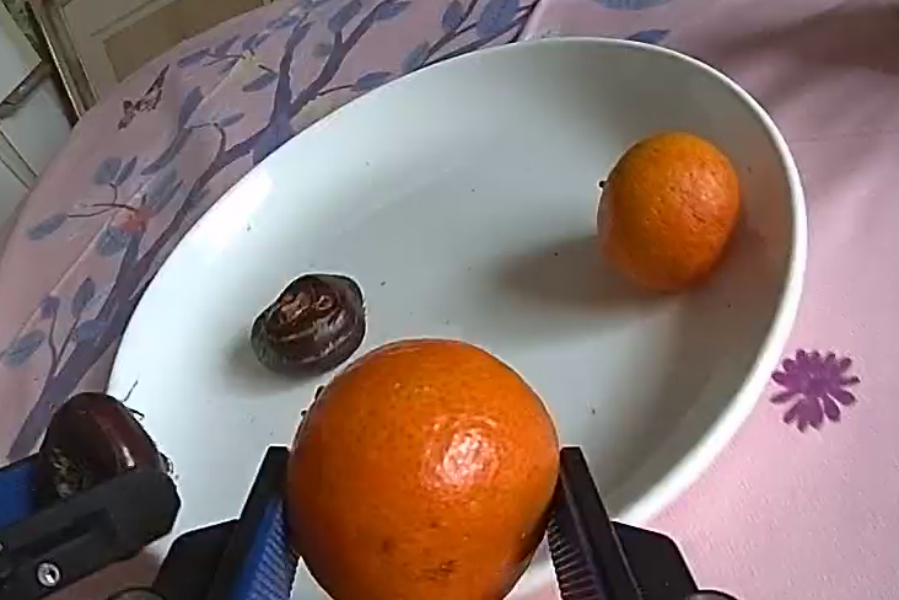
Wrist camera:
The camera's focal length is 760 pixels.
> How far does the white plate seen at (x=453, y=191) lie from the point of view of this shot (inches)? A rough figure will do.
Somewhere near 13 in.
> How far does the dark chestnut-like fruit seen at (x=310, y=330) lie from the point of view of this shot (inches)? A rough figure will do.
Somewhere near 10 in.
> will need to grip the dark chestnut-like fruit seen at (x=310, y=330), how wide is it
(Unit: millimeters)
43 mm or so.
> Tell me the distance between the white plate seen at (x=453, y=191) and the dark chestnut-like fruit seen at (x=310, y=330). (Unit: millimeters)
Around 94 mm, point to point.
